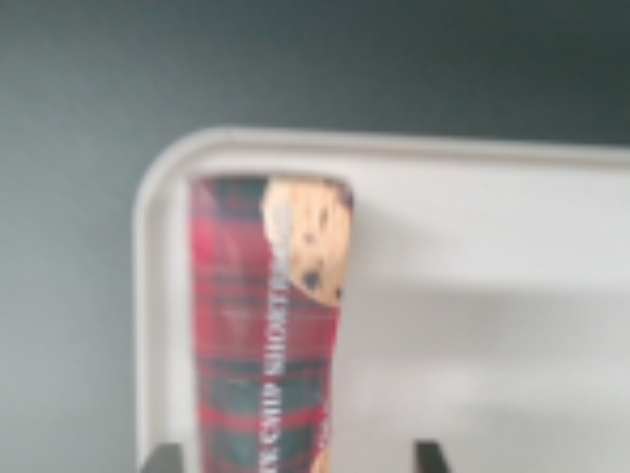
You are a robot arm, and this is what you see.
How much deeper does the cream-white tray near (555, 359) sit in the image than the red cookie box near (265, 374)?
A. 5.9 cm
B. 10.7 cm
B
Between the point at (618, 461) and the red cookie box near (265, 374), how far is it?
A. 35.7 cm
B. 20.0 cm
B
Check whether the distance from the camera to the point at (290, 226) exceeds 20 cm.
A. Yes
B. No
B
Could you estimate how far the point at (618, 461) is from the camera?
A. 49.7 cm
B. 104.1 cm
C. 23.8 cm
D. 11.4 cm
C
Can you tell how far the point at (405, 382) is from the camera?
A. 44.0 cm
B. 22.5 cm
B
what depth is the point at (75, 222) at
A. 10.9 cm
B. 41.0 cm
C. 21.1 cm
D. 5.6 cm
C
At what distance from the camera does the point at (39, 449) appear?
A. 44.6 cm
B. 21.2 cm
B
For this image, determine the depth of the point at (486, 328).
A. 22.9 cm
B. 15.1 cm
A
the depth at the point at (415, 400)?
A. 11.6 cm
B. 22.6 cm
B
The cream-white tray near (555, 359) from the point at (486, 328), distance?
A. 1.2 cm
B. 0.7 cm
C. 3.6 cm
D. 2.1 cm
C
